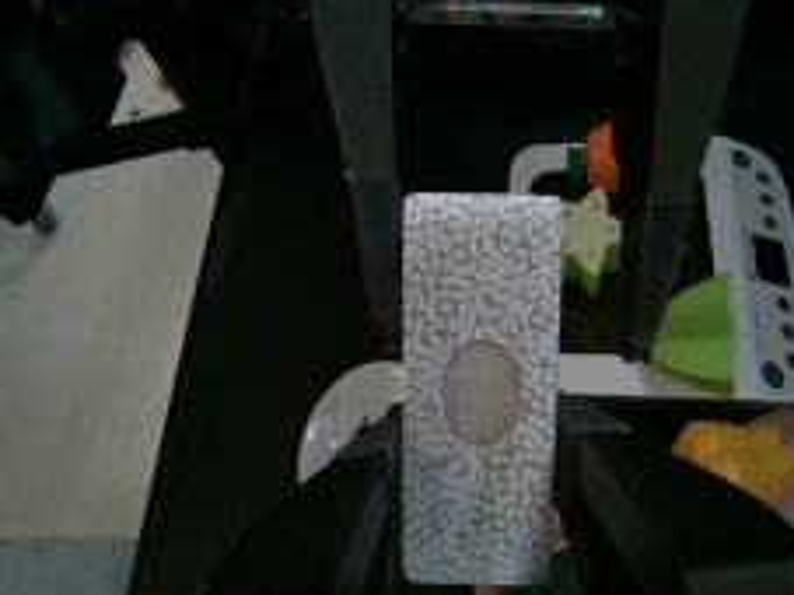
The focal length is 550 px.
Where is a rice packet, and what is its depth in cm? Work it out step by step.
Pixel: (477, 386)
Endpoints: (407, 388), (554, 388)
Span in the image = 554 - 407 = 147 px
True span: about 3.2 cm
Depth = focal length * true span / span in the image = 550 * 3.2 / 147 = 12.0 cm
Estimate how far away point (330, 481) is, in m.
0.10
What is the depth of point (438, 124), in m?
0.49
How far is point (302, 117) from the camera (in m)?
0.54
